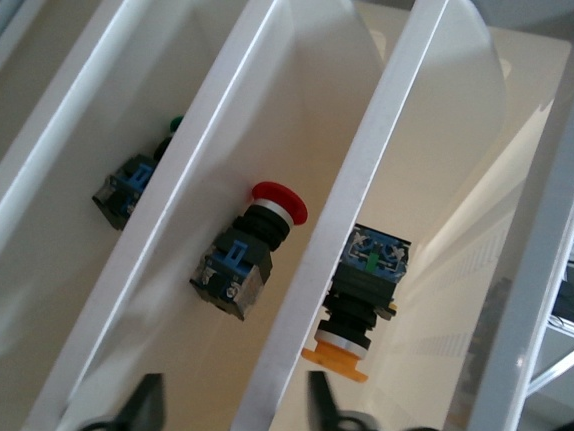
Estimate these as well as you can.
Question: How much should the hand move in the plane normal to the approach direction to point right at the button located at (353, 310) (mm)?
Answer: right: 61, up: 21

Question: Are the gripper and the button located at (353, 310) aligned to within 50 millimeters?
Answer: No

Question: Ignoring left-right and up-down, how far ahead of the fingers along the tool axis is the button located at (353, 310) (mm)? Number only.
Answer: 52

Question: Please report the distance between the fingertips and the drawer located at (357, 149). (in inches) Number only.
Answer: 4.3

